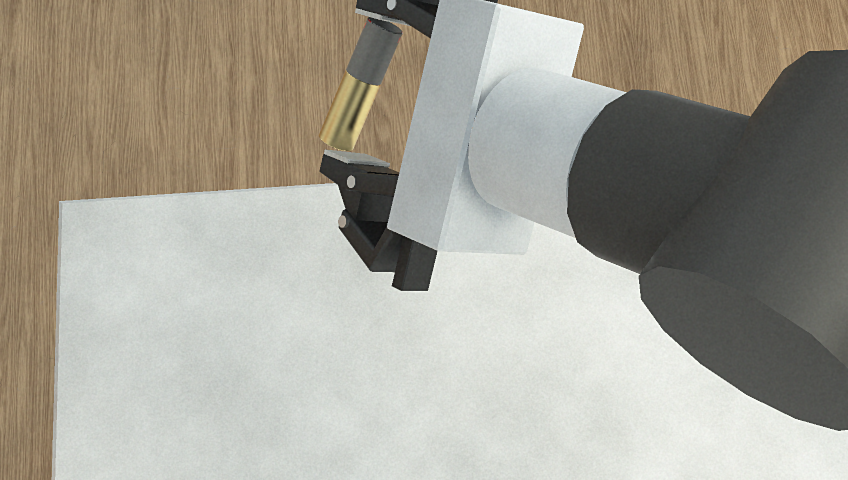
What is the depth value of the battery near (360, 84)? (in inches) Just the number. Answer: 19.5
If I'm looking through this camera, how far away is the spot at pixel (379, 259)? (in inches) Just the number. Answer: 18.7
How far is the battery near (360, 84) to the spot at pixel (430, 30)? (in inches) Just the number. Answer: 1.9
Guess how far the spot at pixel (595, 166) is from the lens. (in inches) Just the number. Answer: 15.2
